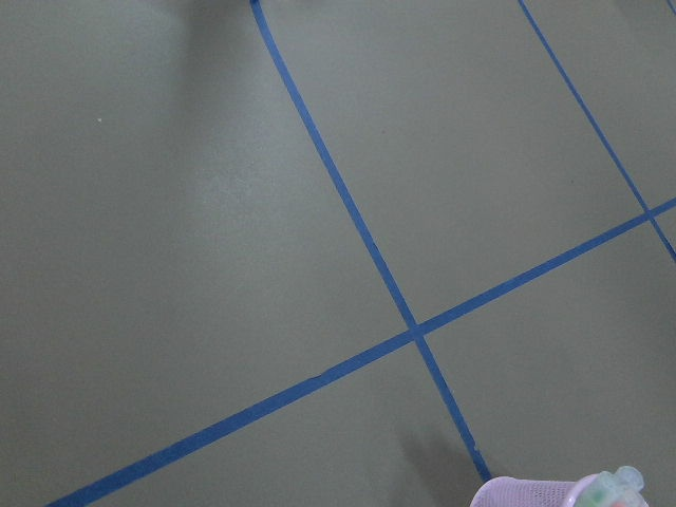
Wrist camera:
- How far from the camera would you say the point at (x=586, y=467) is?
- 437 millimeters.
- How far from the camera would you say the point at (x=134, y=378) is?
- 320 millimeters.
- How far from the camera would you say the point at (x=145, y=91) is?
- 395 millimeters.
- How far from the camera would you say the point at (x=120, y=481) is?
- 296 millimeters.
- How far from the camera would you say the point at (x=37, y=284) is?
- 317 millimeters.
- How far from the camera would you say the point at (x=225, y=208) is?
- 387 millimeters.
